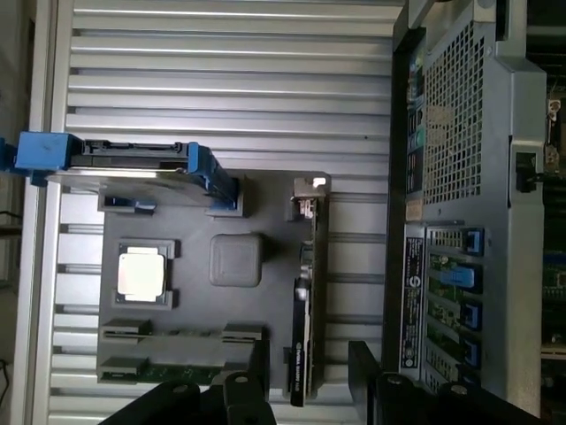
In this image, the depth of the square silver processor chip at (140, 269) is roughly 32 centimeters.
The square silver processor chip at (140, 269) has a width of 4 centimeters.
